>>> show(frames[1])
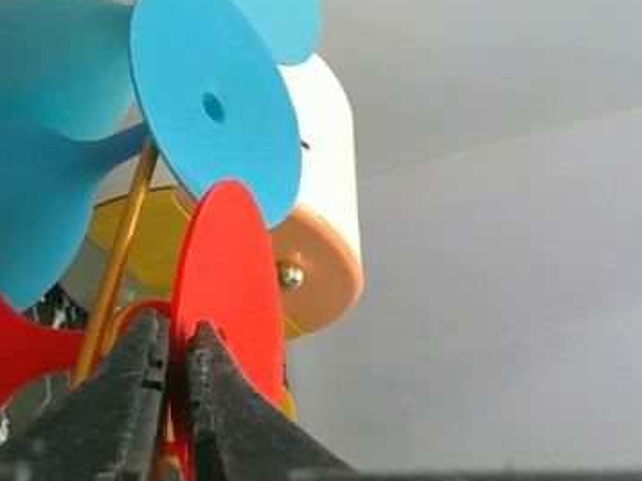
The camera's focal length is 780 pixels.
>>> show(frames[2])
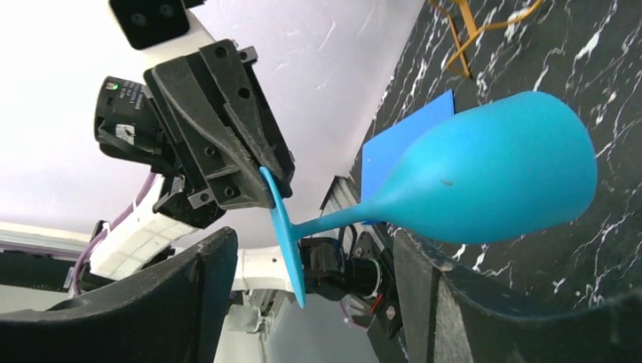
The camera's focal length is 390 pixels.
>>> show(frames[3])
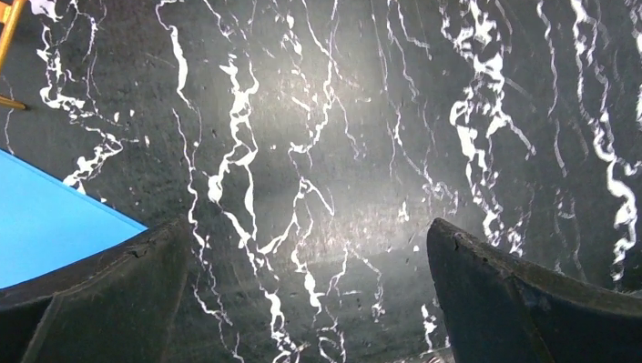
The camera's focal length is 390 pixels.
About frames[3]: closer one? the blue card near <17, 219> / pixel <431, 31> The blue card near <17, 219>
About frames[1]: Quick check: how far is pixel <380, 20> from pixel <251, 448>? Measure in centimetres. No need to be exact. 66 cm
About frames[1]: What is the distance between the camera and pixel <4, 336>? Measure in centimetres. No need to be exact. 16 cm
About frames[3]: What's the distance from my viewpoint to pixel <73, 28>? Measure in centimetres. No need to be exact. 29 cm
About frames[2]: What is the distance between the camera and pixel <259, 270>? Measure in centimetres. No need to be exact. 56 cm
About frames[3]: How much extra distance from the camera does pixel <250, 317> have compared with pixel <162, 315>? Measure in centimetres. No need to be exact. 21 cm
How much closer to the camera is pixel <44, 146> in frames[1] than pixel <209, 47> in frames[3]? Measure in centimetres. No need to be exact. 8 cm
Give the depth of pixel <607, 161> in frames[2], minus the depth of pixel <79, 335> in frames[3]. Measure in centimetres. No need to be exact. 27 cm
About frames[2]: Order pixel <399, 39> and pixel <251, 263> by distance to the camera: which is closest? Pixel <251, 263>
